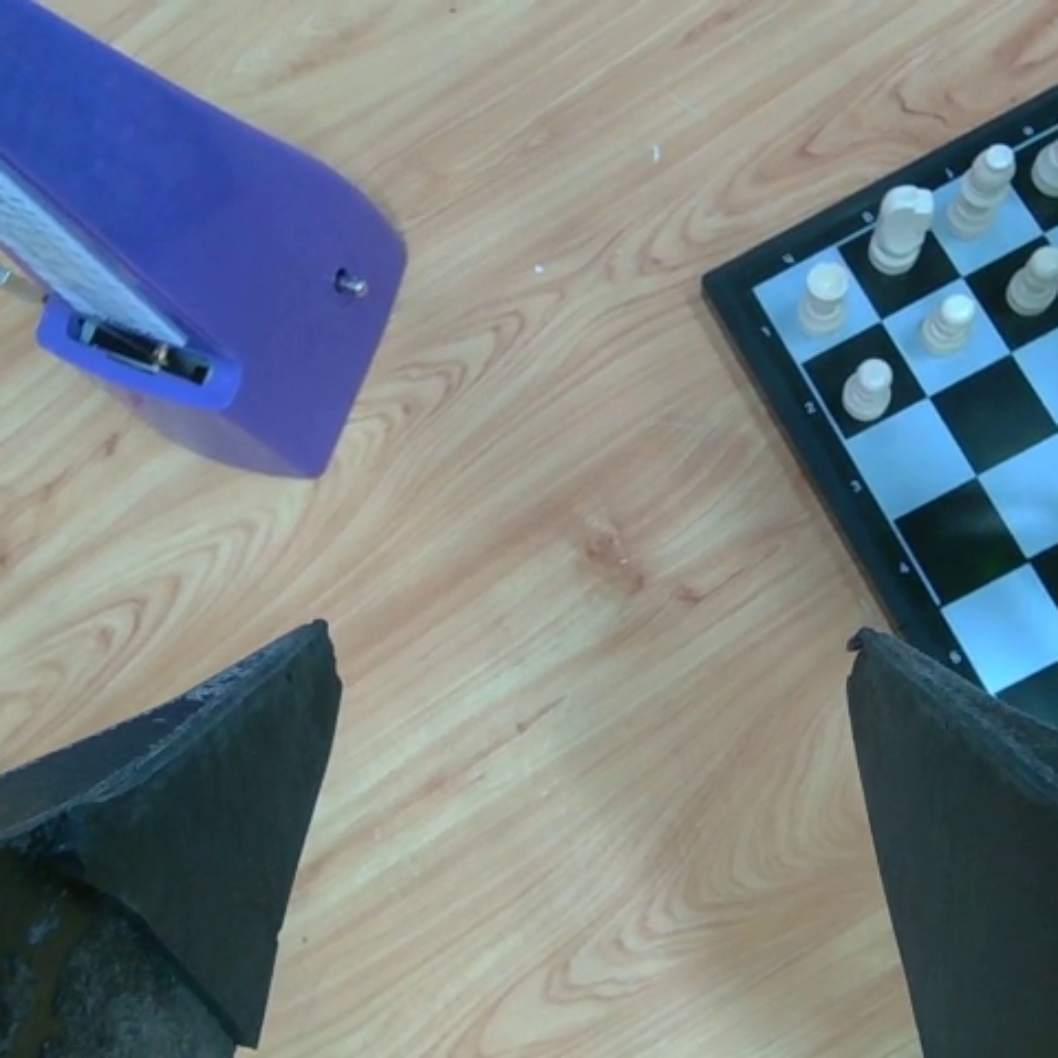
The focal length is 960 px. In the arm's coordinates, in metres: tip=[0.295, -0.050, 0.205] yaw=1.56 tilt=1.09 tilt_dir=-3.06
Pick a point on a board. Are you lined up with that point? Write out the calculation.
Board: pixel (1001, 490)
Spot straight below the gripper: (692, 692)
Gap right in the picture ≈ 0.105 m
Gap up in the picture ≈ 0.066 m
Picture right, in the arm's axes = (cos(yaw), sin(yaw)) = (cos(1.56), sin(1.56)) = (0.011, 1.000)
Picture up, in the arm's axes = (-sin(yaw), cos(yaw)) = (-1.000, 0.011)
Move = gap right · picture right + gap up · picture up = 0.105 · (0.011, 1.000) + 0.066 · (-1.000, 0.011) = (-0.065, 0.106) m
Target = tip + move = (0.295, -0.050) + (-0.065, 0.106) = (0.230, 0.056) m
Distance to move = √((-0.065)² + 0.106²) = 0.124 m
Lined up (within 0.02 m)? 0.124 ≥ 0.02, so no
